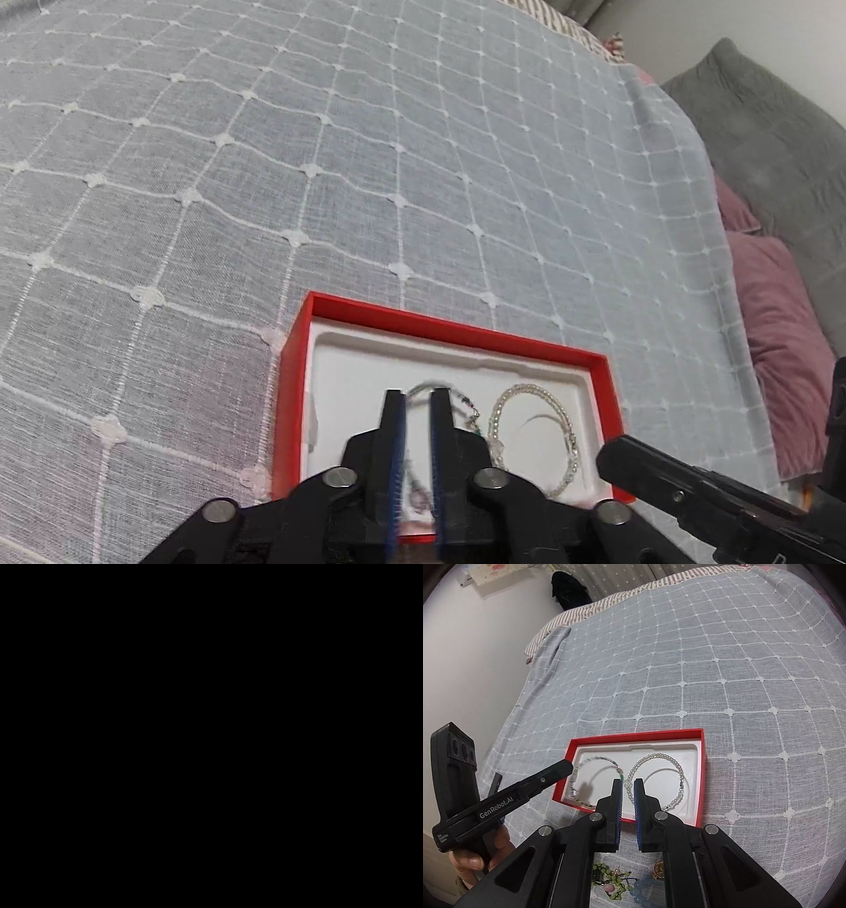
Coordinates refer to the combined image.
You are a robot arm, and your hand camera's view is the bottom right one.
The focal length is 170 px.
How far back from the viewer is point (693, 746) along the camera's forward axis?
0.523 ft

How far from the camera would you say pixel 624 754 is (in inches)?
7.79

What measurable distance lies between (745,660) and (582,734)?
35.9 centimetres

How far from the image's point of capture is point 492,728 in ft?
3.842

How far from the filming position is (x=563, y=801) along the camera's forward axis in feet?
0.625

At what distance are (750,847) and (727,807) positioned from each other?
5.5 cm

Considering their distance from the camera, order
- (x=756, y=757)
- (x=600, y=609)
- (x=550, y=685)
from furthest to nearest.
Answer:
(x=600, y=609) > (x=550, y=685) > (x=756, y=757)

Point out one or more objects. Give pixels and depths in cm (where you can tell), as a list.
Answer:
- multicolour beaded bracelet (603, 760)
- red jewelry box (700, 773): 14.1 cm
- pale blue bead bracelet (641, 890)
- clear beaded bracelet (660, 756)

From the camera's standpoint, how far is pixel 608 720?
0.304 m

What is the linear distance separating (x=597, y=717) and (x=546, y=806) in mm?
204

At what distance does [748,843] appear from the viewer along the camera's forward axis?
11.0 cm

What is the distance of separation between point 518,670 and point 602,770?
1867mm

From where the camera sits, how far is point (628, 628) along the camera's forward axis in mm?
563

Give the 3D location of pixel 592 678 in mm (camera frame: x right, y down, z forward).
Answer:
(-122, -167, 448)

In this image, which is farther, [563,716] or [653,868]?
[563,716]

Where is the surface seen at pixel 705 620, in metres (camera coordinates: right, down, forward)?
(0.221, -0.357, 0.380)

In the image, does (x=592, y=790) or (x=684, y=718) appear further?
(x=684, y=718)

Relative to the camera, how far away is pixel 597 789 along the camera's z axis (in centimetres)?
19.0
